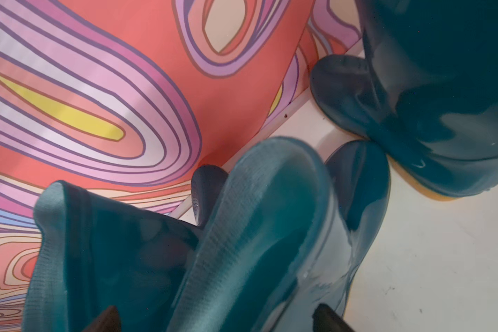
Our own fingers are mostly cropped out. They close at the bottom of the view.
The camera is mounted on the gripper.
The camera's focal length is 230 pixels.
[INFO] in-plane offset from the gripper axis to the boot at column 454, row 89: 5.6 in right, then 2.9 in up
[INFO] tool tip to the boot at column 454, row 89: 7.2 in
